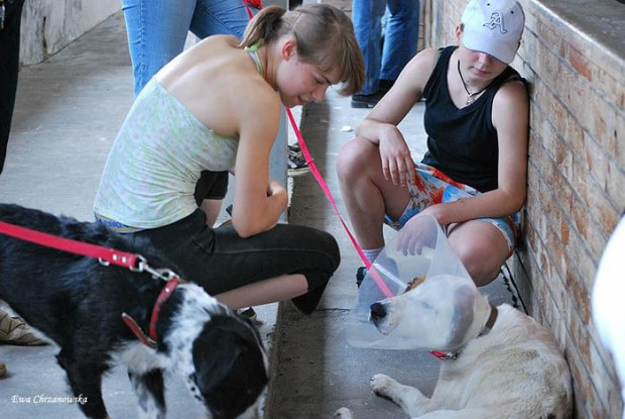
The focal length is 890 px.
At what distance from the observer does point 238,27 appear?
3.49 metres

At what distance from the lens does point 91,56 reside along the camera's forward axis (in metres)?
8.72

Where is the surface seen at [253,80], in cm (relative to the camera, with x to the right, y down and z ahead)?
(-17, -37, 256)

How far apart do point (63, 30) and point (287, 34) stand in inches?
281

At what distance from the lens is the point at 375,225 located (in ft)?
11.4

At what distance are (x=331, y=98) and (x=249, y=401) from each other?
5381 millimetres

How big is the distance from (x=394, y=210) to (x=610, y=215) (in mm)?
1341

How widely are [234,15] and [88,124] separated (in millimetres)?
2835

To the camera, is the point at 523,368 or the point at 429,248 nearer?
the point at 523,368

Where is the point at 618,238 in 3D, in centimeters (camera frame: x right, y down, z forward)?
(40, 4, 116)

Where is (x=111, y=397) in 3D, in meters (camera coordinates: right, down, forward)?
(-0.62, 0.58, 2.73)

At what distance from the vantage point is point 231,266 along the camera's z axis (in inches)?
106

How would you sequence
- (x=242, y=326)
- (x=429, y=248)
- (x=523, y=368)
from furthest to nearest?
(x=429, y=248) > (x=523, y=368) > (x=242, y=326)

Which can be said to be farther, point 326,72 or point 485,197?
point 485,197

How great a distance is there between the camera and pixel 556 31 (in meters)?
2.81

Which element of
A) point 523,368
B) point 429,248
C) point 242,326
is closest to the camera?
point 242,326

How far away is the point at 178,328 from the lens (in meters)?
2.06

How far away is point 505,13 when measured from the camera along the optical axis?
314 centimetres

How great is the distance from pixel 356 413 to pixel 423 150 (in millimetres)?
3025

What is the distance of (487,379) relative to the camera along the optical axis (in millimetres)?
2551

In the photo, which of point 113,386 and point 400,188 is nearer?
point 113,386

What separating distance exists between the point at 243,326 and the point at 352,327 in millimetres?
1141

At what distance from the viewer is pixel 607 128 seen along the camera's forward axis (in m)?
2.23
